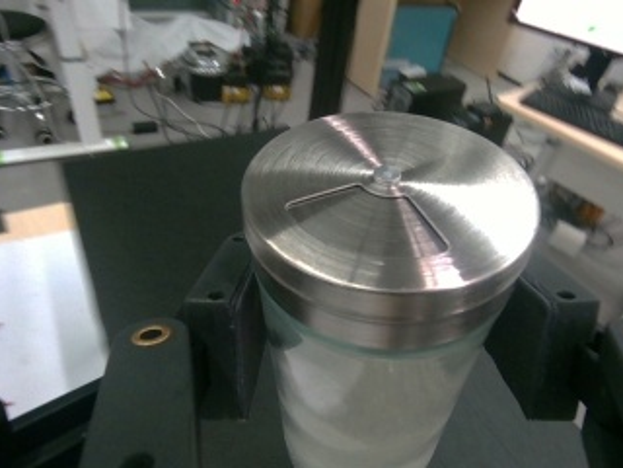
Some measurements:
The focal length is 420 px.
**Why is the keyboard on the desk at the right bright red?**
It's actually black.

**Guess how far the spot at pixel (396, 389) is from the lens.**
approx. 3.1 inches

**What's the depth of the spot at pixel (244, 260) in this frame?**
approx. 3.5 inches

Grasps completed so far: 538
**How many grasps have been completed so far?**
So far, 538 grasps have been completed.

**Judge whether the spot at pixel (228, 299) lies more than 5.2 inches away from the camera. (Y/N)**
N

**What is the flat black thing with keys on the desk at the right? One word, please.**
Keyboard

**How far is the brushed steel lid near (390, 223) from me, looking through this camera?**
approx. 2.9 inches

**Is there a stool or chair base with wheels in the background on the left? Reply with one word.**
Yes

